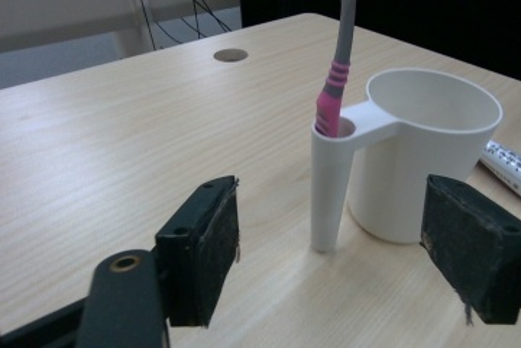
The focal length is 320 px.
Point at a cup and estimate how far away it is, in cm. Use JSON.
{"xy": [416, 132], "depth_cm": 15.4}
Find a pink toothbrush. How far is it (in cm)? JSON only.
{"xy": [330, 96], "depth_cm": 13.3}
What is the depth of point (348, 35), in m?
0.125
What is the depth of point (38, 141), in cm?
28.3
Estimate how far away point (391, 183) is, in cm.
18.1
